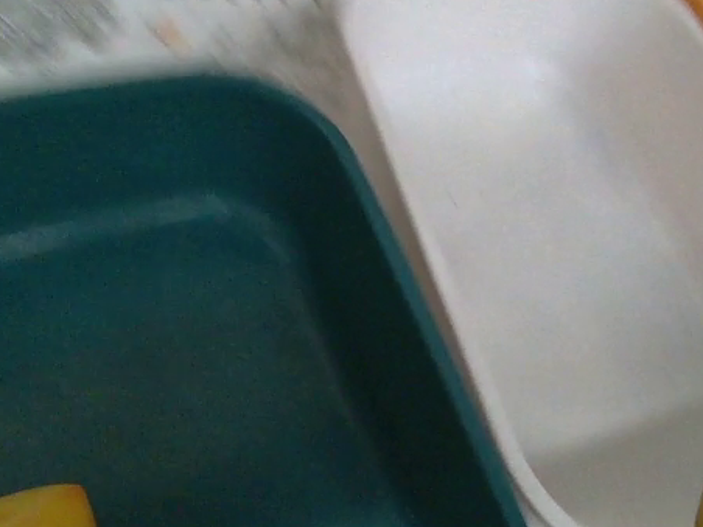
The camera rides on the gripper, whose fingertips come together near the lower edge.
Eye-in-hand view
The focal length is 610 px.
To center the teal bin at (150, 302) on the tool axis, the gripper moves 8.8 cm left and 3.0 cm down.
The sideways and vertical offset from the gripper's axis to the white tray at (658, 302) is 12.4 cm right and 5.4 cm down.
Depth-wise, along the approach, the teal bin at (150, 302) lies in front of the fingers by 12.9 cm.
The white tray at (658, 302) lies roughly 22.3 cm from the fingertips.
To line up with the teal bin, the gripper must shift left.
